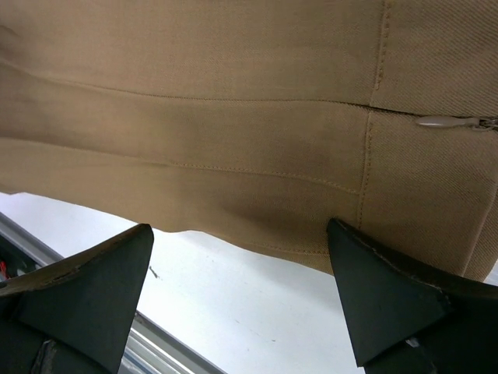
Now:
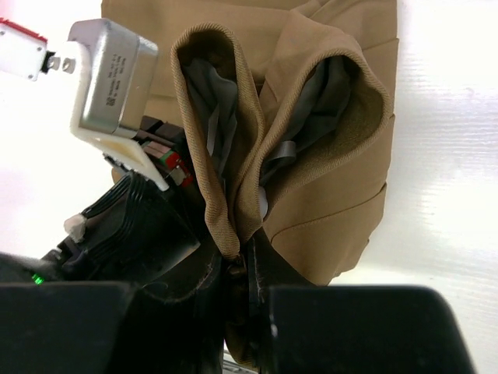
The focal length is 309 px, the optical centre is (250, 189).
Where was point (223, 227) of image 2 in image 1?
moved
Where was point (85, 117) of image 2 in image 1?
moved
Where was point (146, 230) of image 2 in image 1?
out of view
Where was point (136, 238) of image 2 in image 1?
out of view
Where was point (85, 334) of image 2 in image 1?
on the gripper
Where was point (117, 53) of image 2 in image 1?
moved
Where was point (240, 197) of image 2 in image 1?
moved
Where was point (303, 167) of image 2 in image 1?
moved
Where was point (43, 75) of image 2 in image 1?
out of view
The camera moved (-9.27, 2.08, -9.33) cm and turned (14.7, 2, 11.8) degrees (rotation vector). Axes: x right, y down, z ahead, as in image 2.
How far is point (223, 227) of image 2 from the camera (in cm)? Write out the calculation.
Match in image 1: it moved, so can't triangulate
Estimated depth ≈ 10.4 cm
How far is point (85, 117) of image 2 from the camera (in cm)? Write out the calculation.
Match in image 1: it moved, so can't triangulate
Estimated depth ≈ 11.0 cm
